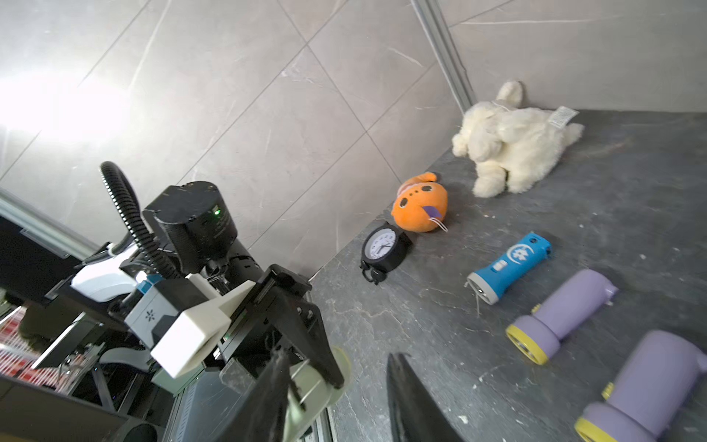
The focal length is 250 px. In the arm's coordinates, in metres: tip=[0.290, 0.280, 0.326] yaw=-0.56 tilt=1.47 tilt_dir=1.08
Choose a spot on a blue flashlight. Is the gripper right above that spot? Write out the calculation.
Blue flashlight: at (509, 266)
Going straight down, the gripper lands: below the picture
Gap right in the picture ≈ 0.103 m
Gap up in the picture ≈ 0.214 m
Picture right, in the arm's axes = (cos(yaw), sin(yaw)) = (cos(-0.56), sin(-0.56)) = (0.847, -0.531)
Picture up, in the arm's axes = (-sin(yaw), cos(yaw)) = (0.531, 0.847)
Move = gap right × picture right + gap up × picture up = 0.103 × (0.847, -0.531) + 0.214 × (0.531, 0.847) = (0.201, 0.127) m
New position = tip + move = (0.290, 0.280) + (0.201, 0.127) = (0.491, 0.407) m
Distance to move = √(0.201² + 0.127²) = 0.238 m
Lined up (within 0.02 m)? 0.238 ≥ 0.02, so no
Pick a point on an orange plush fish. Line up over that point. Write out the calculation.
Orange plush fish: at (420, 205)
Going straight down, the gripper lands: below the picture
Gap right in the picture ≈ 0.034 m
Gap up in the picture ≈ 0.380 m
Picture right, in the arm's axes = (cos(yaw), sin(yaw)) = (cos(-0.56), sin(-0.56)) = (0.847, -0.531)
Picture up, in the arm's axes = (-sin(yaw), cos(yaw)) = (0.531, 0.847)
Move = gap right × picture right + gap up × picture up = 0.034 × (0.847, -0.531) + 0.380 × (0.531, 0.847) = (0.231, 0.304) m
New position = tip + move = (0.290, 0.280) + (0.231, 0.304) = (0.521, 0.584) m
Distance to move = √(0.231² + 0.304²) = 0.382 m
Lined up to begin with (within 0.02 m)? 0.382 ≥ 0.02, so no
